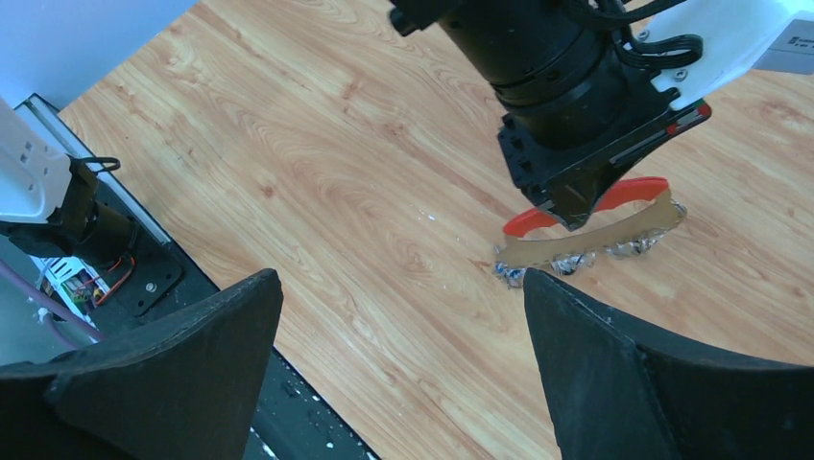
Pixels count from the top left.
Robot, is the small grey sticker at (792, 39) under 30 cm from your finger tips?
yes

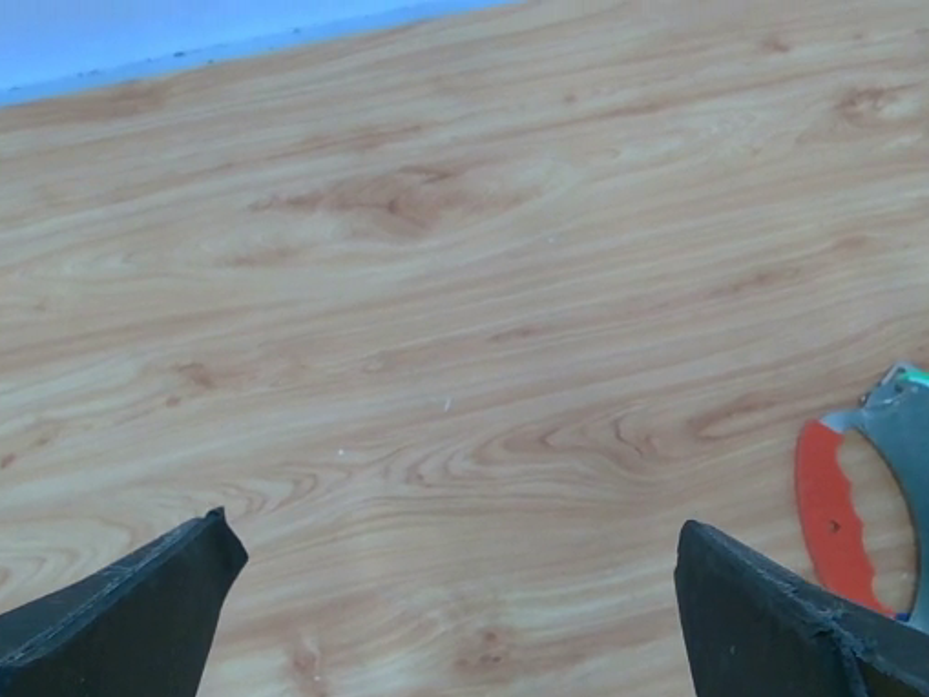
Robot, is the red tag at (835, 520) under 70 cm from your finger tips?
yes

